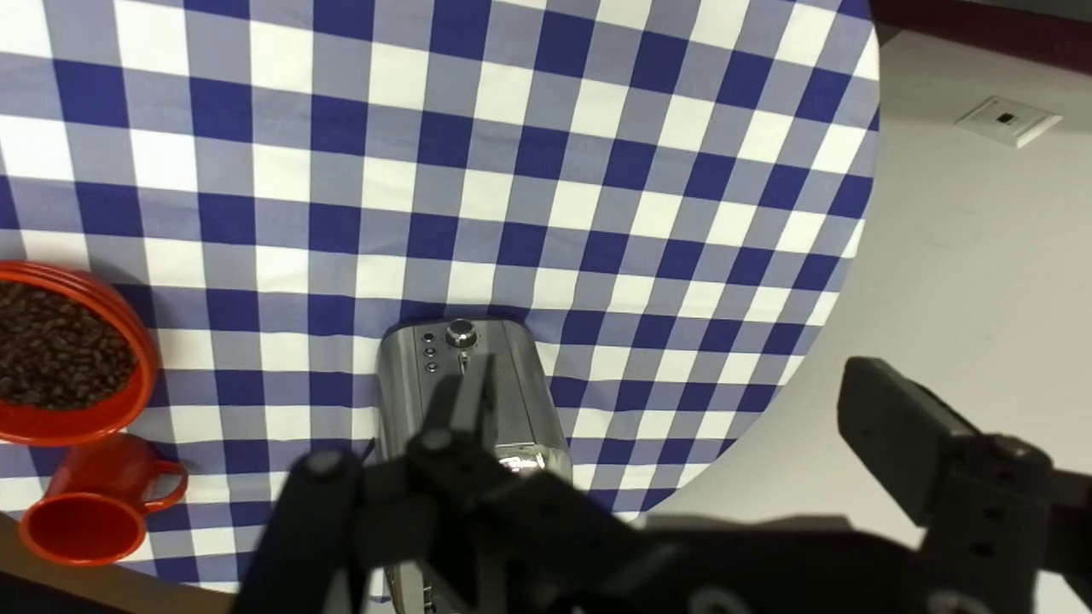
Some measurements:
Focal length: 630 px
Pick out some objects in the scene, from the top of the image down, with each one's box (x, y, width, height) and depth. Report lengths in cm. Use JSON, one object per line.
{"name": "blue checkered tablecloth", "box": [0, 0, 878, 590], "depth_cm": 57.0}
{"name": "white wall socket", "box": [956, 96, 106, 52], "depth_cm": 94.2}
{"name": "red bowl", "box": [0, 261, 160, 186], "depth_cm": 49.7}
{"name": "coffee beans", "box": [0, 281, 136, 129], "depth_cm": 48.8}
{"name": "silver metal toaster", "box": [378, 319, 194, 295], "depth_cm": 53.0}
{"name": "red mug", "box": [19, 433, 169, 133], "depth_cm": 56.5}

